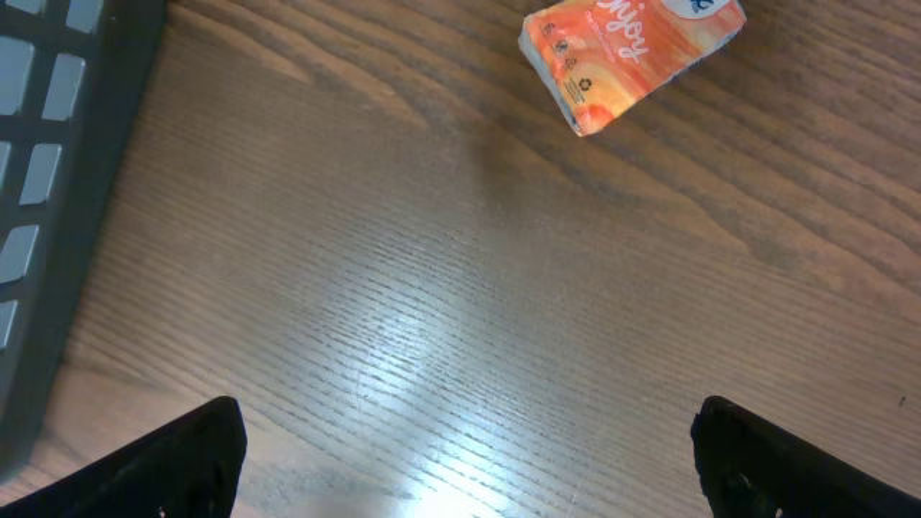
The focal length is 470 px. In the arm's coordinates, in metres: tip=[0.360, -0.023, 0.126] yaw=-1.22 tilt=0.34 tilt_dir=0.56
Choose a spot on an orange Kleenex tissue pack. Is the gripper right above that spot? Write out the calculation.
Orange Kleenex tissue pack: pixel (606, 48)
Going straight down, the gripper lands at: (482, 294)
Offset right in the picture ~ 0.048 m
Offset up in the picture ~ 0.104 m
Picture right, in the arm's axes = (cos(yaw), sin(yaw)) = (cos(-1.22), sin(-1.22)) = (0.344, -0.939)
Picture up, in the arm's axes = (-sin(yaw), cos(yaw)) = (0.939, 0.344)
Move = offset right * picture right + offset up * picture up = 0.048 * (0.344, -0.939) + 0.104 * (0.939, 0.344) = (0.114, -0.009) m
Target = tip + move = (0.360, -0.023) + (0.114, -0.009) = (0.474, -0.032) m
Length of the move = sqrt(0.114**2 + (-0.009)**2) = 0.114 m
Lined up (within 0.02 m)? 0.114 >= 0.02, so no
